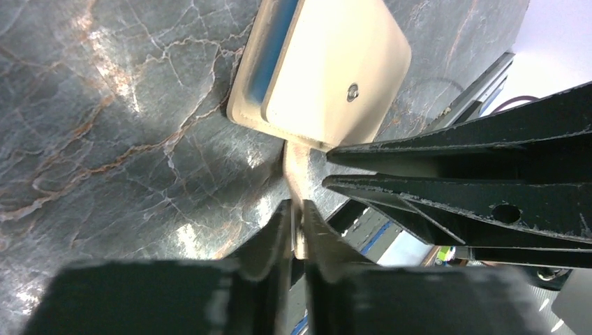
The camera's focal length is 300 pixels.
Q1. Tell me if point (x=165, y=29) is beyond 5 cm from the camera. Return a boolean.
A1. True

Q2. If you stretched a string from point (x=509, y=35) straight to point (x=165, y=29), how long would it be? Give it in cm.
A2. 54.3 cm.

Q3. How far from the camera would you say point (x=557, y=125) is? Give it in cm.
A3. 11.7 cm.

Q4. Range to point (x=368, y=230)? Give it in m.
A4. 0.299 m.

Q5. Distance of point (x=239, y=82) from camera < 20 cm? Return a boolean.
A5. True

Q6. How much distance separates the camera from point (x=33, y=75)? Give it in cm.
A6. 7.0 cm.

